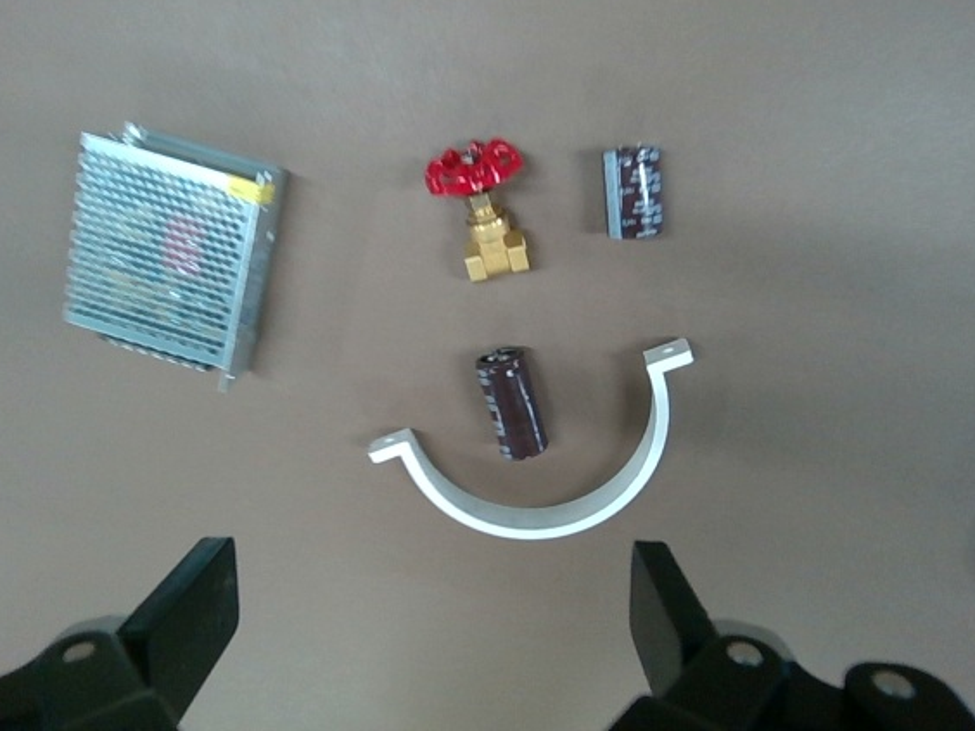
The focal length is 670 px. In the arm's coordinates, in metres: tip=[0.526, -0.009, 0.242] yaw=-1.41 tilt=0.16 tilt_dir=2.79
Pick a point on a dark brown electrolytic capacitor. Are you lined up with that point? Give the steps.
Dark brown electrolytic capacitor: at (502, 368)
Where the gripper would land: (491, 332)
Offset right in the image: about 0.007 m
Offset up in the image: about -0.015 m
Image right, in the arm's axes = (cos(yaw), sin(yaw)) = (cos(-1.41), sin(-1.41)) = (0.160, -0.987)
Image up, in the arm's axes = (-sin(yaw), cos(yaw)) = (0.987, 0.160)
Move = offset right * image right + offset up * image up = 0.007 * (0.160, -0.987) + (-0.015) * (0.987, 0.160) = (-0.014, -0.009) m
New position = tip + move = (0.526, -0.009) + (-0.014, -0.009) = (0.512, -0.018) m
Length of the move = sqrt((-0.014)^2 + (-0.009)^2) = 0.017 m
Lined up (within 0.02 m)? 0.017 < 0.02, so yes
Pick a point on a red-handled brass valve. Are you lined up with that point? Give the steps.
Red-handled brass valve: at (464, 173)
Where the gripper would land: (491, 332)
Offset right in the image: about -0.011 m
Offset up in the image: about 0.095 m
Image right, in the arm's axes = (cos(yaw), sin(yaw)) = (cos(-1.41), sin(-1.41)) = (0.160, -0.987)
Image up, in the arm's axes = (-sin(yaw), cos(yaw)) = (0.987, 0.160)
Move = offset right * image right + offset up * image up = -0.011 * (0.160, -0.987) + 0.095 * (0.987, 0.160) = (0.092, 0.026) m
New position = tip + move = (0.526, -0.009) + (0.092, 0.026) = (0.618, 0.017) m
Length of the move = sqrt(0.092^2 + 0.026^2) = 0.096 m
Lined up (within 0.02 m)? 0.096 >= 0.02, so no
